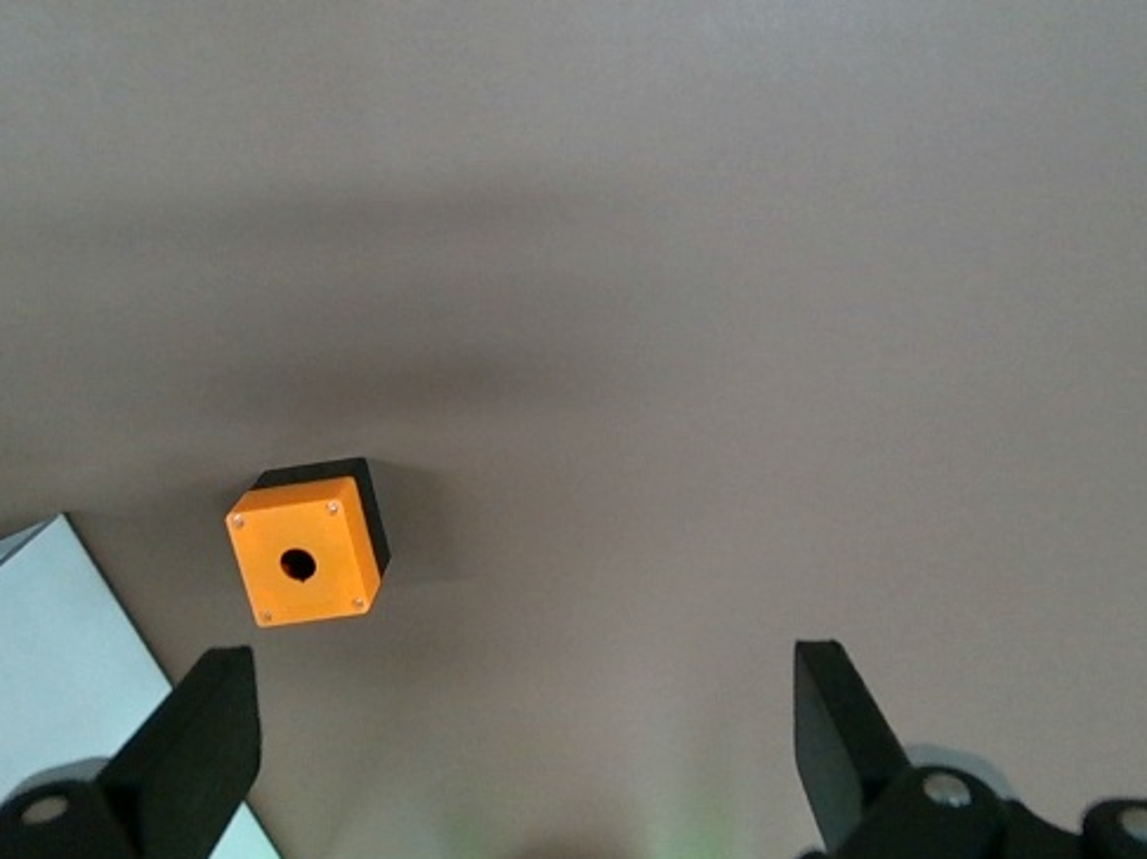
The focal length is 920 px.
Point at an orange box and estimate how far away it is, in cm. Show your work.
Pixel: (305, 529)
Opposite edges: (297, 469), (319, 618)
Size in the image = √((319 - 297)² + (618 - 469)²) = 151 px
Real size ≈ 9.2 cm
Depth = focal length × real size / size in the image = 920 × 9.2 / 151 = 56.1 cm
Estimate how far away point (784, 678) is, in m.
0.63
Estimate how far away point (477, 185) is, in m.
0.54
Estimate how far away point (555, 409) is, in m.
0.58
